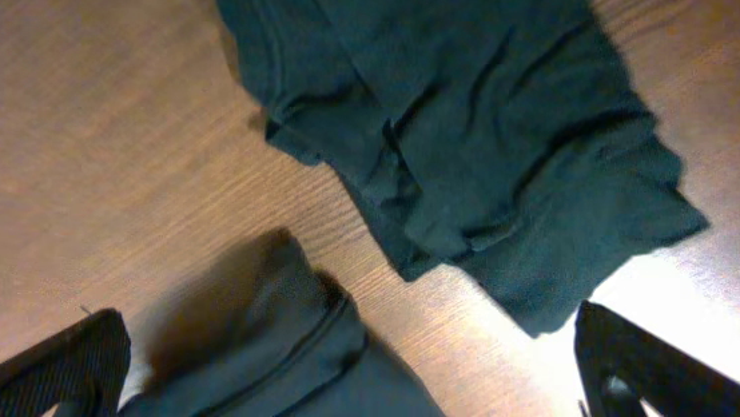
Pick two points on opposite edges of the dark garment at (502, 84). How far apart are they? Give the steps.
Physical size ≈ 14.9 cm
Opposite edges: (340, 174), (601, 30)
Size in pixels = √((601 - 340)² + (174 - 30)²) = 298 px
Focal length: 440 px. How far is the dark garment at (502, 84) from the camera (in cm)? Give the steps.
Depth = focal length × physical size / size in pixels = 440 × 14.9 / 298 = 22.0 cm
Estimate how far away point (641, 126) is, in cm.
21.5
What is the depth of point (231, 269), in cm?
25.0
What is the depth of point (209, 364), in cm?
22.2
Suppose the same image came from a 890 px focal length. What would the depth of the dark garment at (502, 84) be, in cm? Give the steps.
Depth = focal length × physical size / size in pixels = 890 × 14.9 / 298 = 44.5 cm
